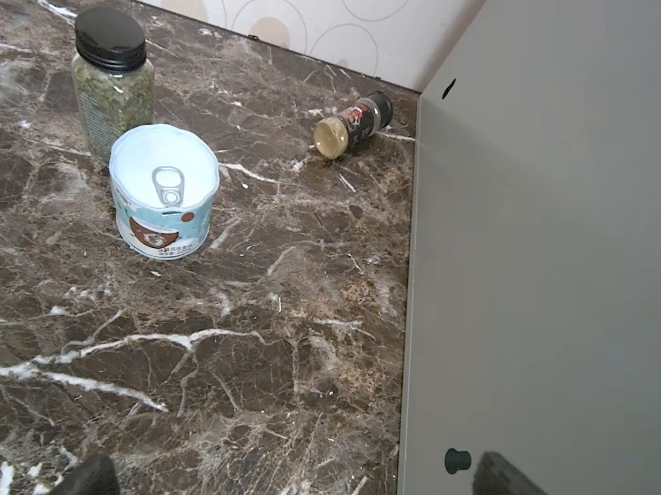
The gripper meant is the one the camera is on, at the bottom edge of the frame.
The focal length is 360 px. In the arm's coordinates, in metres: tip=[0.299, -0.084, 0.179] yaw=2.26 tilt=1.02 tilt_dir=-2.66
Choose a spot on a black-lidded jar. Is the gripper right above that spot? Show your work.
Black-lidded jar: at (112, 78)
Where the gripper would land: (205, 489)
Offset right in the image ~ -0.099 m
Offset up in the image ~ 0.226 m
Image right, in the arm's axes = (cos(yaw), sin(yaw)) = (cos(2.26), sin(2.26)) = (-0.636, 0.772)
Image up, in the arm's axes = (-sin(yaw), cos(yaw)) = (-0.772, -0.636)
Move = offset right * image right + offset up * image up = -0.099 * (-0.636, 0.772) + 0.226 * (-0.772, -0.636) = (-0.112, -0.220) m
Target = tip + move = (0.299, -0.084) + (-0.112, -0.220) = (0.187, -0.304) m
Distance to move = sqrt((-0.112)**2 + (-0.220)**2) = 0.247 m
Lined up (within 0.02 m)? 0.247 >= 0.02, so no
